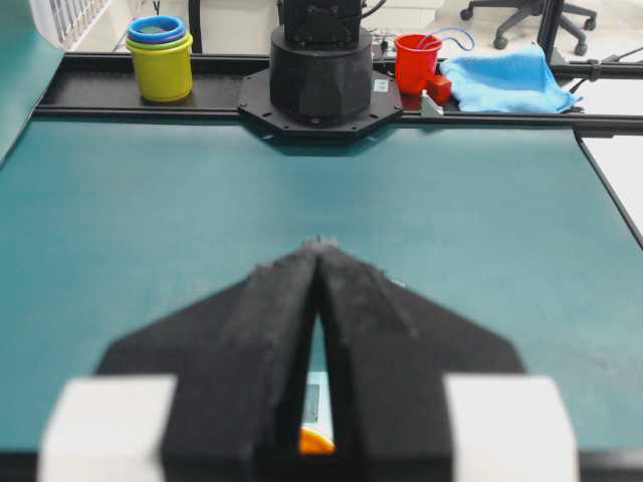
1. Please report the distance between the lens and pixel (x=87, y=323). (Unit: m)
0.468 meters.
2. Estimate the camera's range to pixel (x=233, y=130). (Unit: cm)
Approximately 72.0 centimeters.
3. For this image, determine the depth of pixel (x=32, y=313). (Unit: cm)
About 47.8 centimeters.
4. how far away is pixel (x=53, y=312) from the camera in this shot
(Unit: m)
I'd estimate 0.479 meters.
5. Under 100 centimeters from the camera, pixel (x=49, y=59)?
Yes
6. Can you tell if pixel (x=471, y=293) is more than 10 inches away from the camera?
Yes
